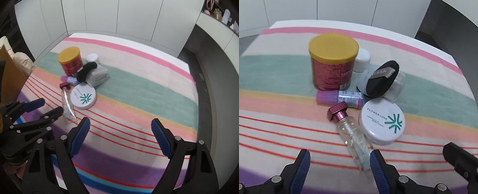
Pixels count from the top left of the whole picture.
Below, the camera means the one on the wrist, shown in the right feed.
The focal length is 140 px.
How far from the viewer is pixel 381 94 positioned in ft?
0.51

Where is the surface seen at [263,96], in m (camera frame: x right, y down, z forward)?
(-0.129, -0.005, 0.156)

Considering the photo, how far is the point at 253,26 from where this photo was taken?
0.91 m

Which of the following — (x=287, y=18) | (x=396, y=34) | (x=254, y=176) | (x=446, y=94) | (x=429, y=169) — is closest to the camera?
(x=254, y=176)

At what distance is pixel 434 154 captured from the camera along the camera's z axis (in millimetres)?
158

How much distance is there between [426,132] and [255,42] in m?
0.37

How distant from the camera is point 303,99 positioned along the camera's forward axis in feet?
0.54

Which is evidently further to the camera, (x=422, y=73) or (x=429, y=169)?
(x=422, y=73)

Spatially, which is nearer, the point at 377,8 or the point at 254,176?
the point at 254,176

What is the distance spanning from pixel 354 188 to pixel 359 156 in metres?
0.04

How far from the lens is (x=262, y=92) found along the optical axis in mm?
158

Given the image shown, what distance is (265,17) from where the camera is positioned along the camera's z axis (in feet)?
2.91

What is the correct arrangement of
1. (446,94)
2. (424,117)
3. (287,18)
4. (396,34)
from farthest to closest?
(287,18)
(396,34)
(446,94)
(424,117)

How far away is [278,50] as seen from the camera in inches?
8.47

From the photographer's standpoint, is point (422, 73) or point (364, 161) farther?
point (422, 73)

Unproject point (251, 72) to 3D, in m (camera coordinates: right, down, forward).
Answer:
(-0.173, -0.049, 0.175)

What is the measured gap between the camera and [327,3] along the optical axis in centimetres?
89.9

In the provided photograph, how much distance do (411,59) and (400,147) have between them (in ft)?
0.62

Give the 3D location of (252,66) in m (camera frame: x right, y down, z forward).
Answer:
(-0.181, -0.062, 0.184)

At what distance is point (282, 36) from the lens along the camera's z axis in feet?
0.80

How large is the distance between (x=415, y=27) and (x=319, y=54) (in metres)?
1.26

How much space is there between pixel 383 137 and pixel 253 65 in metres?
0.23

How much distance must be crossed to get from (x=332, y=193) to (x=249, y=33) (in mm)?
1551
